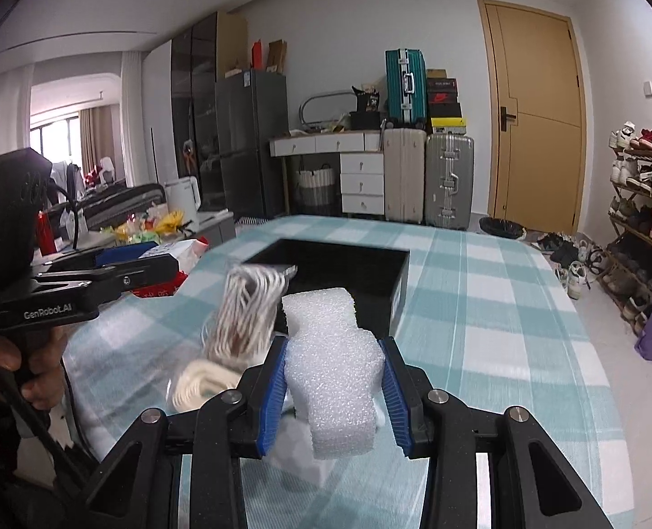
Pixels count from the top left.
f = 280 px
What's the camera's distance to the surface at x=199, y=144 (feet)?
Looks like 9.0 feet.
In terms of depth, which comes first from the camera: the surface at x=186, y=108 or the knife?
I don't see a knife.
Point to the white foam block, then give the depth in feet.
x=332, y=371, 0.3 feet
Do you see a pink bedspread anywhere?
no
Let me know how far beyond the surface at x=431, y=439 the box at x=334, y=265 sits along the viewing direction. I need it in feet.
By about 0.9 feet.
